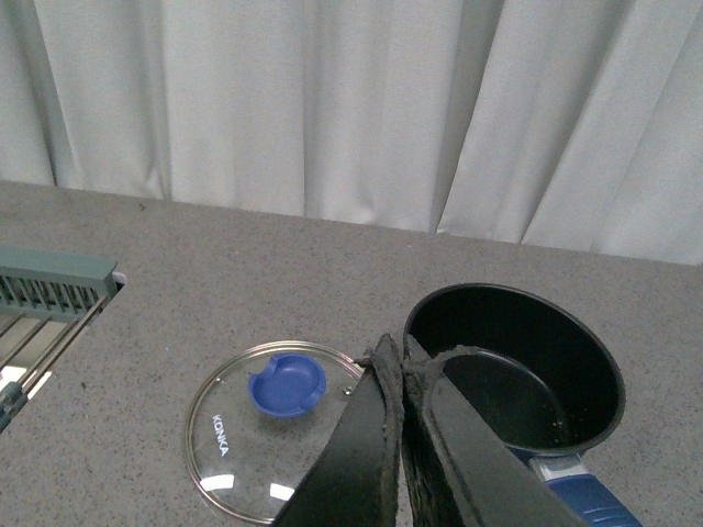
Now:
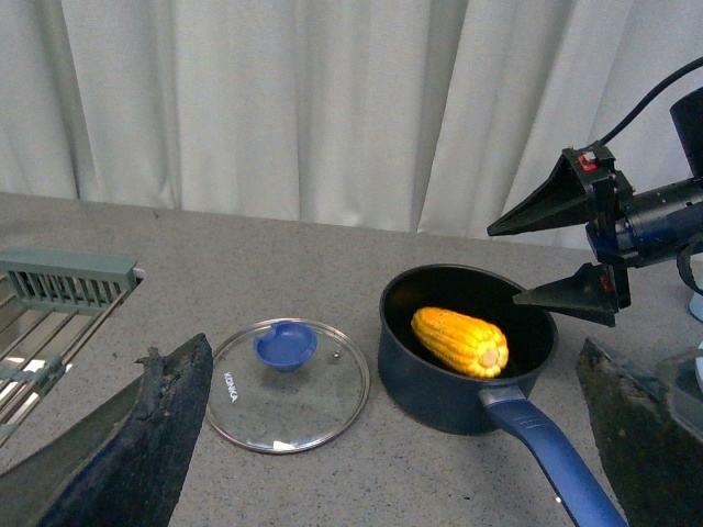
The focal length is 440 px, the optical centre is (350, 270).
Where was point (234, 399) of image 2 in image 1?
[224, 451]
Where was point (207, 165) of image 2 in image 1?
[199, 151]
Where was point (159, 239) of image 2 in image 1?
[144, 237]
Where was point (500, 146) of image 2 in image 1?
[538, 138]
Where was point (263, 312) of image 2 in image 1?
[261, 330]
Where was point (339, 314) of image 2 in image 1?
[350, 335]
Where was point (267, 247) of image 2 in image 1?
[267, 248]
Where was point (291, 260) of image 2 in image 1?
[294, 265]
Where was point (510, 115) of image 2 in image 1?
[552, 102]
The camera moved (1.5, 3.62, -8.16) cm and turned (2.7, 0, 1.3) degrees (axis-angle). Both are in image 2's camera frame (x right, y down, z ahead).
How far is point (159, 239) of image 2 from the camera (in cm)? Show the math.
Same point in image 1: (144, 237)
Lens distortion: small
With the camera's turn undone = (144, 237) rotated by (-2.7, 0, -1.3) degrees = (144, 262)
Disparity in y = 262 - 239 = 23 px
Pixels from centre = 262 - 270 = -8 px
Depth = (focal length * move down - pixels from centre * move ahead) / disparity = (440 * 3.62 - (-8) * (-8.16)) / 23 = (1592.8 - 65.28) / 23 = 1527.52 / 23 = 66.4 cm
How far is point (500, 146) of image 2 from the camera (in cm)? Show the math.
Same point in image 1: (538, 138)
Lens distortion: small
With the camera's turn undone = (538, 138) rotated by (-2.7, 0, -1.3) degrees = (533, 156)
Disparity in x = 533 - 500 = 33 px
Pixels from centre = 533 - 350 = 183 px
Depth = (focal length * move right - pixels from centre * move ahead) / disparity = (440 * 1.5 - 183 * (-8.16)) / 33 = (660 - (-1493.28)) / 33 = 2153.28 / 33 = 65.3 cm
